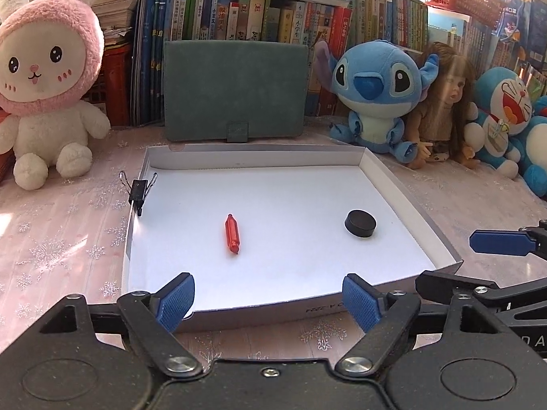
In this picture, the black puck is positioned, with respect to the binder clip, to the right.
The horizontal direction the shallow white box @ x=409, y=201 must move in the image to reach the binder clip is left.
